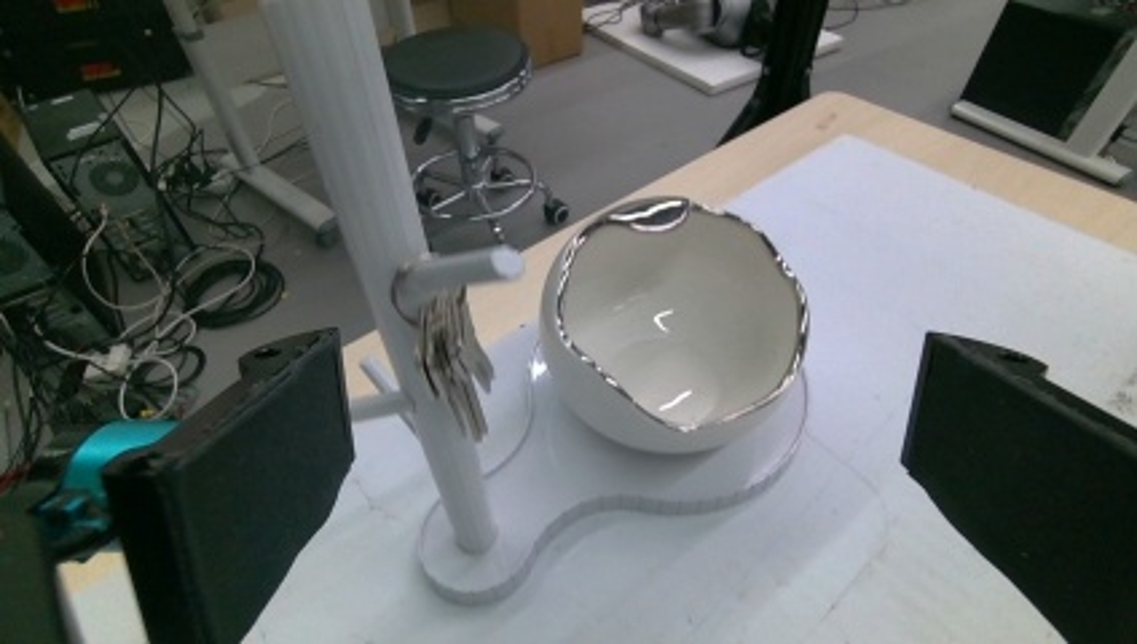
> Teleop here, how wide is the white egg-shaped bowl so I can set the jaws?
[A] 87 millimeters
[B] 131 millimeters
B
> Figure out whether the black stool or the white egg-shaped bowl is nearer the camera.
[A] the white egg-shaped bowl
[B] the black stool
A
